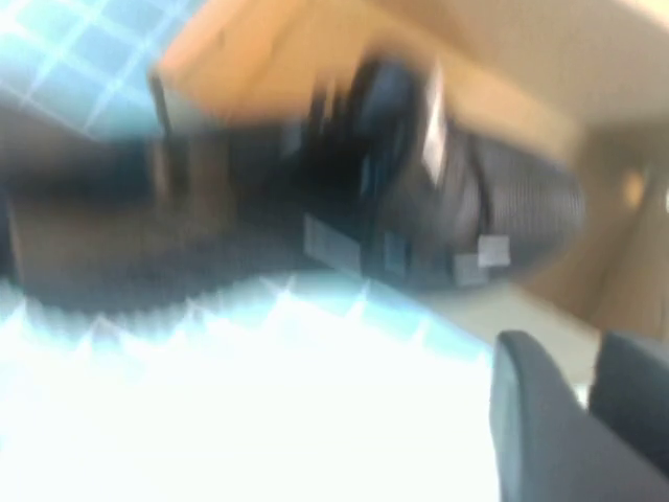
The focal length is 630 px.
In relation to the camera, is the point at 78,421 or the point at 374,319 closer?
the point at 78,421

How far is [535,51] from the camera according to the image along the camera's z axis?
1.547 ft

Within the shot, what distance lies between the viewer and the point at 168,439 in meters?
0.413

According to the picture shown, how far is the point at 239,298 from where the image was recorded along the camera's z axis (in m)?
0.442

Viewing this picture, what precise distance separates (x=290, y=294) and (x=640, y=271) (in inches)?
9.88

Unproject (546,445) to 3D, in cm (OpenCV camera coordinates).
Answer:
(1.6, 1.3, 4.7)

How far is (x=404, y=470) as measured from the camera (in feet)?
1.399

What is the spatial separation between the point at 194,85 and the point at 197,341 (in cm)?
16.8

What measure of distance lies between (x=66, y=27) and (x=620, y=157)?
444 millimetres

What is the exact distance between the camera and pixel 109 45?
0.482 meters

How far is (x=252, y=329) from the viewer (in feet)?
1.436

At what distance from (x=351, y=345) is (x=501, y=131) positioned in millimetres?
213

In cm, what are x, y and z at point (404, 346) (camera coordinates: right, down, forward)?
(5.1, 5.8, 44.9)

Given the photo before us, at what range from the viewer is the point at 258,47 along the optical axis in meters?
0.478

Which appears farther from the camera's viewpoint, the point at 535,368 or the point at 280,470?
the point at 280,470

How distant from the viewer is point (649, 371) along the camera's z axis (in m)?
0.099

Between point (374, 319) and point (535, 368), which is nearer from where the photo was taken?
point (535, 368)
